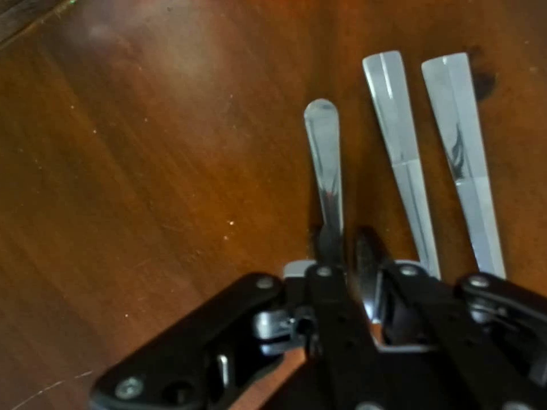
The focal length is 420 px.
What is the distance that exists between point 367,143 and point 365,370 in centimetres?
11.3

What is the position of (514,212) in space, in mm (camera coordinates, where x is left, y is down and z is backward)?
(-102, 3, -178)

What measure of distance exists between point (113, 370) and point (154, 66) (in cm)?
12.4

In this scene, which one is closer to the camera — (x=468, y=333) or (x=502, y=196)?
(x=468, y=333)

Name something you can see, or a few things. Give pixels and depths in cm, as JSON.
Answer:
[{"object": "teaspoon", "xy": [324, 147], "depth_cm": 17.2}]

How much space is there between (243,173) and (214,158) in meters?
0.014

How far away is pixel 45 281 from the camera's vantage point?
0.172m

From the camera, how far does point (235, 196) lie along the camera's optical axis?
17.3cm

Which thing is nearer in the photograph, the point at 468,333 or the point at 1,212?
the point at 468,333

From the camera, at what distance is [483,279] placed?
0.396ft

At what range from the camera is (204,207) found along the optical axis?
173 millimetres

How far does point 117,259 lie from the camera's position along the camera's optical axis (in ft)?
0.567

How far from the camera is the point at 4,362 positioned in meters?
0.174

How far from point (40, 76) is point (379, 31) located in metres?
0.139

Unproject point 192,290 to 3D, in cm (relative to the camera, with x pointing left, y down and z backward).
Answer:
(3.4, 3.6, -17.5)

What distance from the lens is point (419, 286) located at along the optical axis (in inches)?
4.70

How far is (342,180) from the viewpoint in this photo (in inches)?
6.86
